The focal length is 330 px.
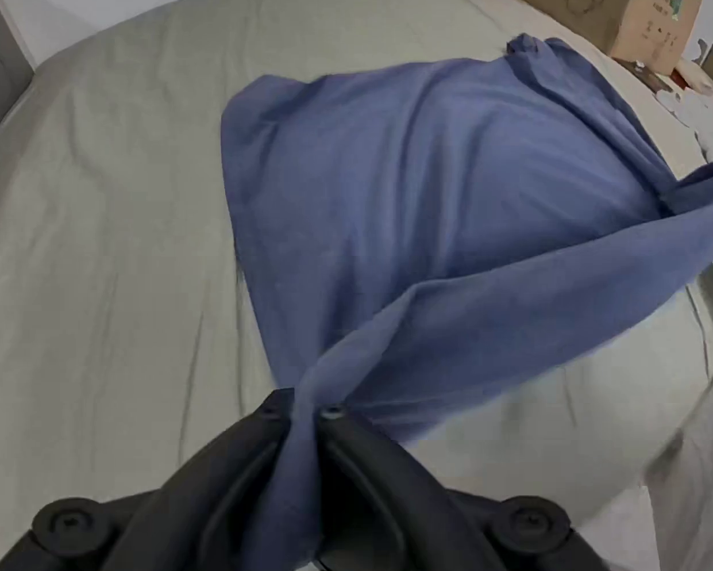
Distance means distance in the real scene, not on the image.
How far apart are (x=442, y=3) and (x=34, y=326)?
888 mm

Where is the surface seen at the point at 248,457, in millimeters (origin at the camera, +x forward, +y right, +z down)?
(72, -25, 44)

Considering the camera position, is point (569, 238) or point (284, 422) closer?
point (284, 422)

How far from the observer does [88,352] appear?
0.195 metres

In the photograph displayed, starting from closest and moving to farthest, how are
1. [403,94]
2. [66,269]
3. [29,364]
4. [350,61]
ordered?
[29,364] → [66,269] → [403,94] → [350,61]

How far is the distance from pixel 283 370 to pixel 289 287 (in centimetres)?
6.0

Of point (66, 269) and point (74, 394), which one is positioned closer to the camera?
point (74, 394)

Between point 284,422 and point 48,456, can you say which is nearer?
point 284,422

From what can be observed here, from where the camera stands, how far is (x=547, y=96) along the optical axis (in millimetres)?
358

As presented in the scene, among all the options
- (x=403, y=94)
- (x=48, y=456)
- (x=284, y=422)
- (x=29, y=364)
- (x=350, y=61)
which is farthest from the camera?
(x=350, y=61)

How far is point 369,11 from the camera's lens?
0.471 meters

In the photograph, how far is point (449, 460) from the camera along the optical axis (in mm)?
193

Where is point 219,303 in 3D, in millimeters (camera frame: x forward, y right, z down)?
(223, -99, 14)

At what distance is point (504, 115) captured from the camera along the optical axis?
12.72 inches

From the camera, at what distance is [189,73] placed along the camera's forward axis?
35.8 centimetres

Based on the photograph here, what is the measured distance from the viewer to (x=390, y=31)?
0.423 meters

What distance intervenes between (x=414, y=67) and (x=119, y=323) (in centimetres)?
42.8

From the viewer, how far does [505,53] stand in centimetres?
42.2

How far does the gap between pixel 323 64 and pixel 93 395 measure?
0.448 metres

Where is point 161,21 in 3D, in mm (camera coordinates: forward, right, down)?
(483, -420, -604)

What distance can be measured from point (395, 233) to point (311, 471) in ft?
0.634

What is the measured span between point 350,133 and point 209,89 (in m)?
0.212

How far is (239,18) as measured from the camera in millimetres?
454
